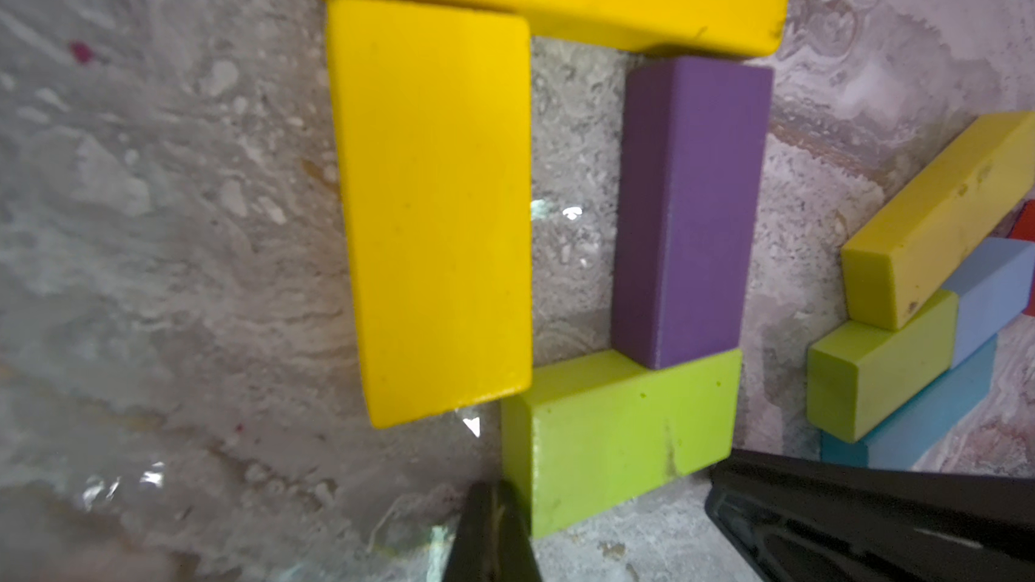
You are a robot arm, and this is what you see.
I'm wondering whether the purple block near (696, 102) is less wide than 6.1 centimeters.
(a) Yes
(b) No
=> (a)
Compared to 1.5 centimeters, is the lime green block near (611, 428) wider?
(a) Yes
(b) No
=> (a)
